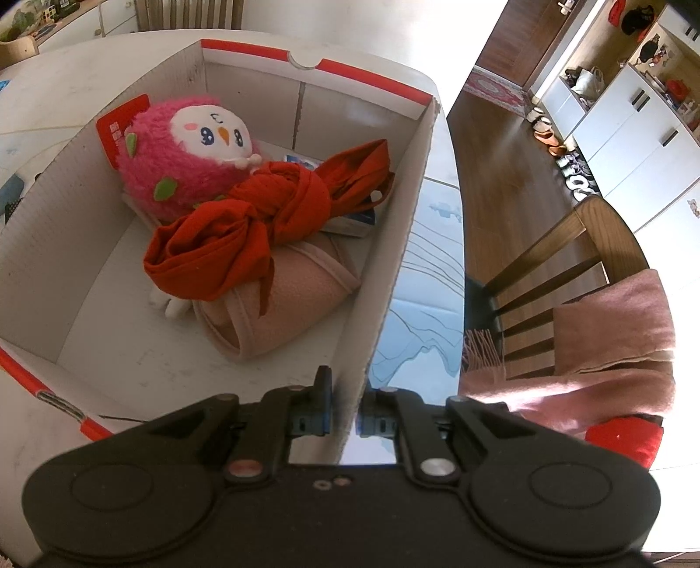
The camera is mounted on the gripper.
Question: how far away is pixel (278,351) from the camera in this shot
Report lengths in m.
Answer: It's 0.215 metres away.

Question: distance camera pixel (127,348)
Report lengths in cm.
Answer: Pixel (127,348) sits about 18.6 centimetres away.

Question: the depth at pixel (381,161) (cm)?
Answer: Depth: 22.0 centimetres.

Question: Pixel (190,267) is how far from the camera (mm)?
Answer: Close to 144 millimetres.

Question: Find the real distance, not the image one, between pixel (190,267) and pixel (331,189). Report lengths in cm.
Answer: About 10.9 centimetres.

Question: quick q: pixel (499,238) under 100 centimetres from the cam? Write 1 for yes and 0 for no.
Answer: 0

